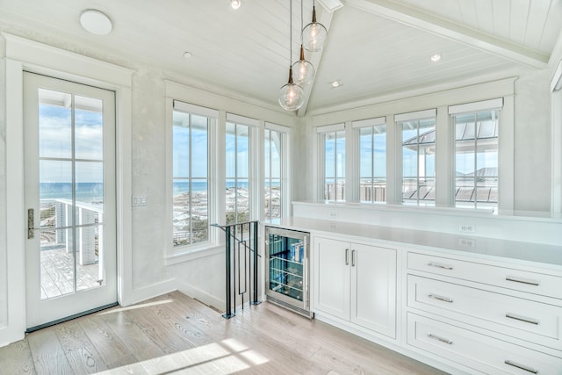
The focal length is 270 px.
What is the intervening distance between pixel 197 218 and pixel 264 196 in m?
1.22

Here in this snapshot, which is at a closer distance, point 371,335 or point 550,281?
point 550,281

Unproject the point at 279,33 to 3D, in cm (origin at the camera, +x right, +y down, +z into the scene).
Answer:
(-2, -178, 307)

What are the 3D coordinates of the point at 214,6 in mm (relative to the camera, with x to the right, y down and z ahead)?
(-622, -1697, 2496)

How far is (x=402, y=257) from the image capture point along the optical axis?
6.75 feet

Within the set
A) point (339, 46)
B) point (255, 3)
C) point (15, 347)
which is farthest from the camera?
point (339, 46)

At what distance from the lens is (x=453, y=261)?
1854 millimetres

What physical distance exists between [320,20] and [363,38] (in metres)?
0.55

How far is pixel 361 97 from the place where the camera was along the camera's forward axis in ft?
13.3

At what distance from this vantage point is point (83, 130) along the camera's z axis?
256cm

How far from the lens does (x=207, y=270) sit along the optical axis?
342 cm

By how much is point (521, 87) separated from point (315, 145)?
2.73m

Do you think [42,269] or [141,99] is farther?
[141,99]

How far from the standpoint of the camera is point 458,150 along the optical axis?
3.41 meters

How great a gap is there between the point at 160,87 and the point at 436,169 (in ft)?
11.7

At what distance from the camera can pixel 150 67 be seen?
2881mm

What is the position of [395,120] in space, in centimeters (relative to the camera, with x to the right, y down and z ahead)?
(164, -95, 380)

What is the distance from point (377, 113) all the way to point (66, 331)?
4.36 m

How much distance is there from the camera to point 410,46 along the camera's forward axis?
9.96 ft

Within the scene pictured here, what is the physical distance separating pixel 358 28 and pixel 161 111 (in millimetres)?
2399

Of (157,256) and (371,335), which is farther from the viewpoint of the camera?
(157,256)

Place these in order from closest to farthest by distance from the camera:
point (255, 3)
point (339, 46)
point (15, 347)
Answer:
1. point (15, 347)
2. point (255, 3)
3. point (339, 46)

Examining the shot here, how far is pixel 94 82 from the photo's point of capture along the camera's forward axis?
8.28ft
